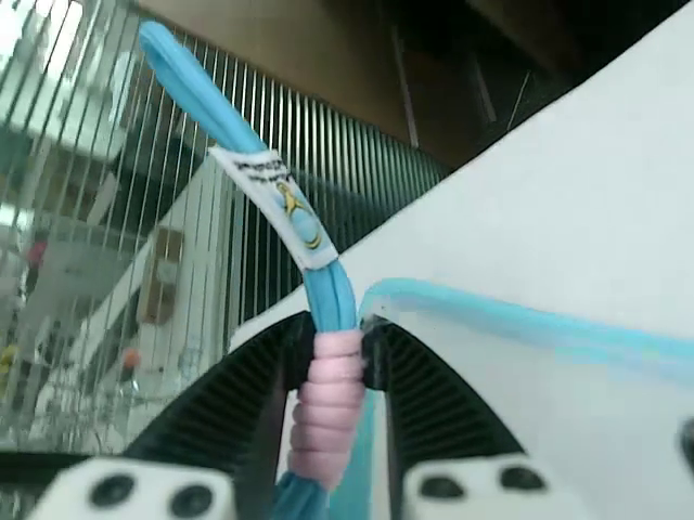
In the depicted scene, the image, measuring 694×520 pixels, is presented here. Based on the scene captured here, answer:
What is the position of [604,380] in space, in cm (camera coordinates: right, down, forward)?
(15.2, 7.5, 30.4)

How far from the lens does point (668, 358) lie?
0.911 ft

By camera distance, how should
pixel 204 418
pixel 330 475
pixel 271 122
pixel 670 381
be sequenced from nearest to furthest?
pixel 204 418
pixel 330 475
pixel 670 381
pixel 271 122

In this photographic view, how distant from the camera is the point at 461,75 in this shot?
1813mm

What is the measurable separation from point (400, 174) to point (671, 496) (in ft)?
3.941

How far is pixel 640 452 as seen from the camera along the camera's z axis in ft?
0.912

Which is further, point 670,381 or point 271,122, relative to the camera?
point 271,122

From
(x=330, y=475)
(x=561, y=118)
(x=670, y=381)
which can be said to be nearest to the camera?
(x=330, y=475)

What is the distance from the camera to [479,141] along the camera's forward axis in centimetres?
165.6

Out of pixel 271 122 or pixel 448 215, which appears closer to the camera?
pixel 448 215

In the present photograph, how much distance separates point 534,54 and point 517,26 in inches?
4.10

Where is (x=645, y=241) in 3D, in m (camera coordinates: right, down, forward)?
(0.178, -0.012, 0.305)

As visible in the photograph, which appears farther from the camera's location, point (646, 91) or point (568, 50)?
point (568, 50)

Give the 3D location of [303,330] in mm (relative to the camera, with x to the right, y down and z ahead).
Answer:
(-15, 18, 127)

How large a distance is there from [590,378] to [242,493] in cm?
28.5

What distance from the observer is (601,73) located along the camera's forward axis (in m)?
0.361

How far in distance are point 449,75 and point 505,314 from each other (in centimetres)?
157.5

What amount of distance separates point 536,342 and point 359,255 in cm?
24.5

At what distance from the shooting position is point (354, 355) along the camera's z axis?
0.433ft

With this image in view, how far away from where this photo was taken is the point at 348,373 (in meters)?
0.129

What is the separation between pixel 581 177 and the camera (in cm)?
35.1

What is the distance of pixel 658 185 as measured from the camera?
0.307 metres

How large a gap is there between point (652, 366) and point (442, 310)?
0.169m
